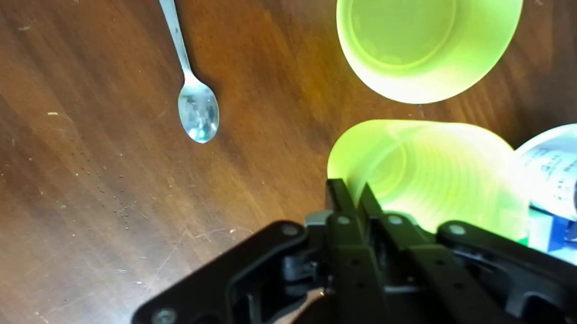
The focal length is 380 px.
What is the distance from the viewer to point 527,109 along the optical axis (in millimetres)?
319

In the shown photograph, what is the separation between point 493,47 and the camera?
0.257 meters

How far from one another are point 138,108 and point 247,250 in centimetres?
21.4

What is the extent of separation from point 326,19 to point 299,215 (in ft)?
0.525

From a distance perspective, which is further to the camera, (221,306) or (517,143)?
(517,143)

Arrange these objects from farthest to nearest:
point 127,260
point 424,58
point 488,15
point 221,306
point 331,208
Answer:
point 127,260 > point 424,58 > point 488,15 > point 331,208 > point 221,306

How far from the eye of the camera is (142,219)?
0.313 metres

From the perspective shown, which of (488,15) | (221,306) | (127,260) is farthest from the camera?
(127,260)

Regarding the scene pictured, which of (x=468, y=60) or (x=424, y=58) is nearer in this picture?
(x=468, y=60)

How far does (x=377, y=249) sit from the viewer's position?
119 millimetres

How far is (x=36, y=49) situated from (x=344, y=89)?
226 millimetres

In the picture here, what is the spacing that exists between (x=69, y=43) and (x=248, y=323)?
0.254 metres

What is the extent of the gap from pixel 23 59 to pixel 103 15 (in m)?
0.067

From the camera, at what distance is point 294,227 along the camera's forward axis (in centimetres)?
11.9

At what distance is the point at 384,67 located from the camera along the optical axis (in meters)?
0.287

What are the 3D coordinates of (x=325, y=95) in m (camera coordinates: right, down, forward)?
(0.029, -0.052, 0.297)

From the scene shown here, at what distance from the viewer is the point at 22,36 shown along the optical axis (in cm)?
26.0

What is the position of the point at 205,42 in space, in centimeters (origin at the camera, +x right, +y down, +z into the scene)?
(-6.1, -8.8, 27.4)

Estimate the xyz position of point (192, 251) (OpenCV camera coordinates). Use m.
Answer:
(-0.084, 0.079, 0.328)

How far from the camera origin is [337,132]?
1.006ft

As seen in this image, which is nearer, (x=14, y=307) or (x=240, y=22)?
(x=240, y=22)

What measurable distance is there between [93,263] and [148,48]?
189mm

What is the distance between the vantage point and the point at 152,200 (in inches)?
12.15
